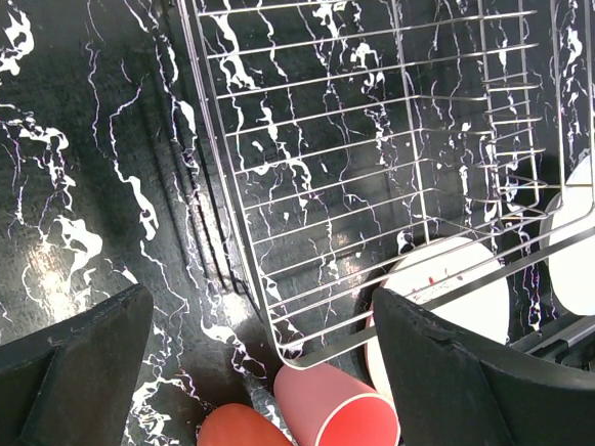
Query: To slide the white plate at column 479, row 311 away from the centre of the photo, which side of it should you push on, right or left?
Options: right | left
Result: left
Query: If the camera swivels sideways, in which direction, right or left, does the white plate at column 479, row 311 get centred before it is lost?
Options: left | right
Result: right
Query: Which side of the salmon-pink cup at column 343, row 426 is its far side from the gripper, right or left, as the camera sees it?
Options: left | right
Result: right
